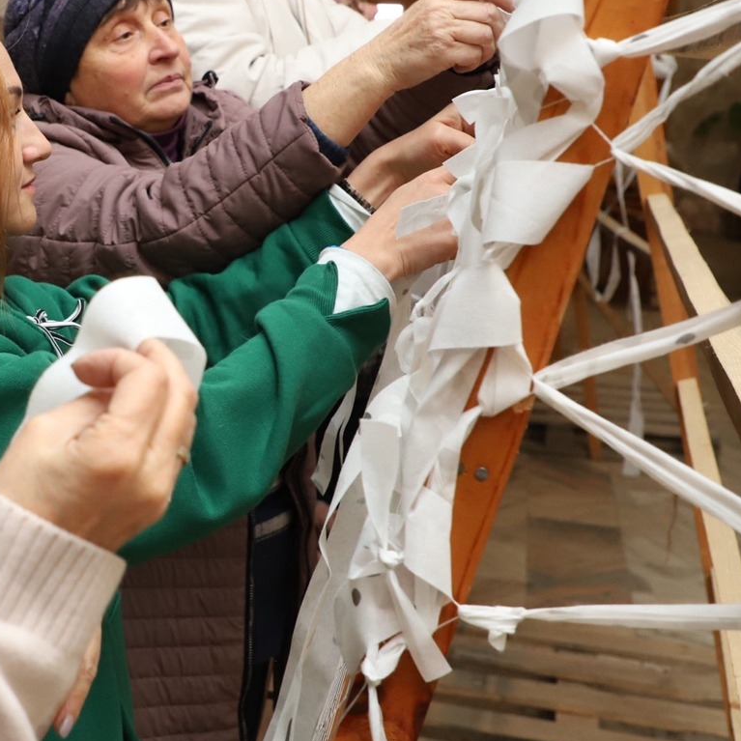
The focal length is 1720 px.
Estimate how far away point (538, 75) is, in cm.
118.4
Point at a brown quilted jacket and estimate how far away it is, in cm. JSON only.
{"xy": [208, 576], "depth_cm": 169.9}
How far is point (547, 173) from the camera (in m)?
1.186
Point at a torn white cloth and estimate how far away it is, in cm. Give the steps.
Position in the image: (119, 329)
Edges: (27, 396), (174, 307)
Size in the image = √((174 - 27)² + (396 - 307)²) = 172 px
Actual size ≈ 10.7 cm
Depth = focal length × actual size / size in the image = 1720 × 10.7 / 172 = 107.0 cm
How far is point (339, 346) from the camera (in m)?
1.415
